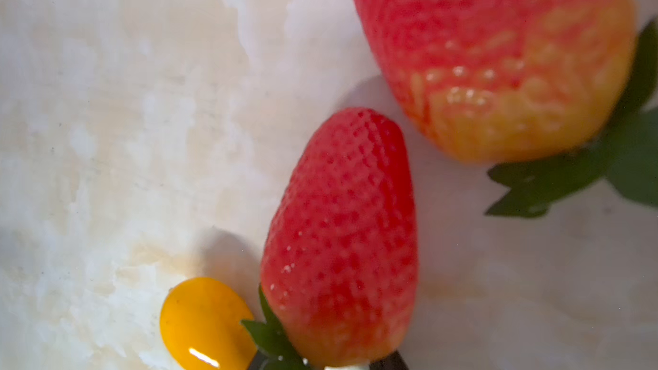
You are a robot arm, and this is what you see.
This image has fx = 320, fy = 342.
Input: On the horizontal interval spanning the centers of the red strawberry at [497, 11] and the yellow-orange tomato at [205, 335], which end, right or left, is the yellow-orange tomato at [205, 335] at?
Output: Left
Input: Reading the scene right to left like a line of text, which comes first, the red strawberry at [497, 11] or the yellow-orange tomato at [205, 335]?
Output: The red strawberry
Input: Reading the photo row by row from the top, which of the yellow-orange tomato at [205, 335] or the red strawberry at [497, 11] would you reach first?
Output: The red strawberry
